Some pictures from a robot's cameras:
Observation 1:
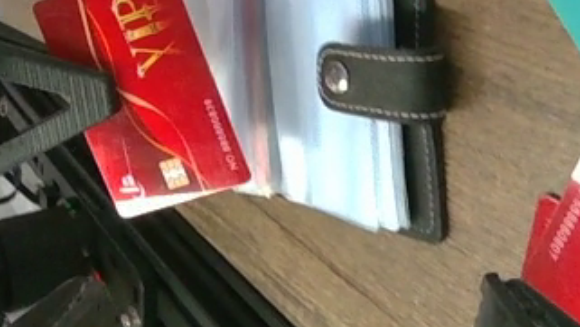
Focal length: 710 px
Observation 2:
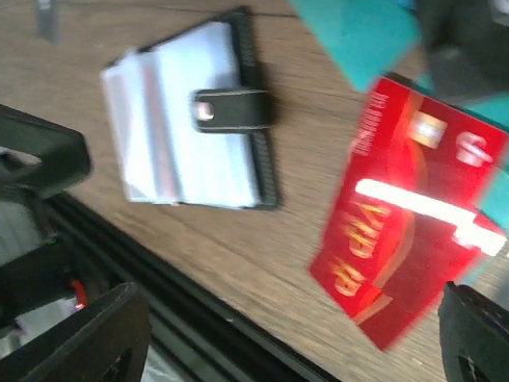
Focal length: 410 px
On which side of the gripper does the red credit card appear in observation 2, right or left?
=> right
